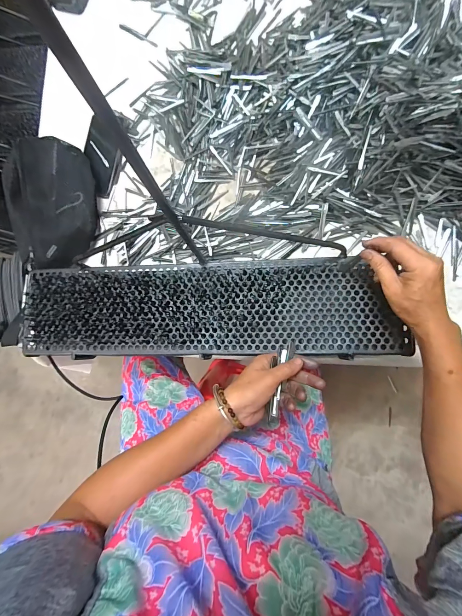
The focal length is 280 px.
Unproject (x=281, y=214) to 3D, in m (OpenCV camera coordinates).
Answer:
(0.092, -0.169, 0.504)

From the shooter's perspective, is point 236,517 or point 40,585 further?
point 236,517

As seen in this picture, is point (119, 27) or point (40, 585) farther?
point (119, 27)

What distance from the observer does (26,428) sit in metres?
1.18

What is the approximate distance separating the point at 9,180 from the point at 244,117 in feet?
1.46

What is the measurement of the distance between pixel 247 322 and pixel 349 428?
82.8cm

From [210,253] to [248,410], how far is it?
279 millimetres

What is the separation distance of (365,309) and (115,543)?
15.83 inches

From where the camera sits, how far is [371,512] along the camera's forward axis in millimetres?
986

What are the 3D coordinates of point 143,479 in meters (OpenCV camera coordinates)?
(-0.104, 0.204, 0.331)

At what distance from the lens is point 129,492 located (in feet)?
1.06

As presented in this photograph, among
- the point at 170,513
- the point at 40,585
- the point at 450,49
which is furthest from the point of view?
the point at 450,49

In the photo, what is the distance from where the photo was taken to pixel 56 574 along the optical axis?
208 millimetres

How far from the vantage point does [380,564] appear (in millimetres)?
241

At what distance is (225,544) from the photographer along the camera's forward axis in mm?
254

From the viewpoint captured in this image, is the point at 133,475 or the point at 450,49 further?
the point at 450,49

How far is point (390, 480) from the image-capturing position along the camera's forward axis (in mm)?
1003

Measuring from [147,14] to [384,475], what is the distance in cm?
149.9

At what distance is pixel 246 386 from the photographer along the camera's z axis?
0.35 m

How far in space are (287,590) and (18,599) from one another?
0.633 feet

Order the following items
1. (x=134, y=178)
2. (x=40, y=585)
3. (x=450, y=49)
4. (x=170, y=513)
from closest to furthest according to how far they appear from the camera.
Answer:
1. (x=40, y=585)
2. (x=170, y=513)
3. (x=450, y=49)
4. (x=134, y=178)

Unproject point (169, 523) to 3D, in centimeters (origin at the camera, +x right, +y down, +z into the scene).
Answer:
(-5.8, 20.3, 26.3)

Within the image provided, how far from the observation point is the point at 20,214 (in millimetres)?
498
